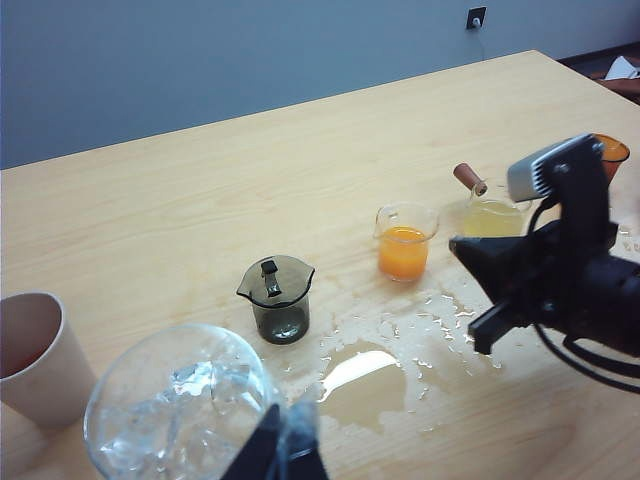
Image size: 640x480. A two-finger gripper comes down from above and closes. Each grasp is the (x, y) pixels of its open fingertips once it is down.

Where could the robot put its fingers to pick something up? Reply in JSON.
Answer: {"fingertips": [[364, 248], [435, 271]]}

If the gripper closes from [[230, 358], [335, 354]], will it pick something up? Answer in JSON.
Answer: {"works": false, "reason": "misses"}

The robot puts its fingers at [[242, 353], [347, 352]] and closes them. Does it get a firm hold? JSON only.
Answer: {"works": false, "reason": "misses"}

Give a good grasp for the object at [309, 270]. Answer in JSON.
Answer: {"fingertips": [[229, 307], [327, 290]]}

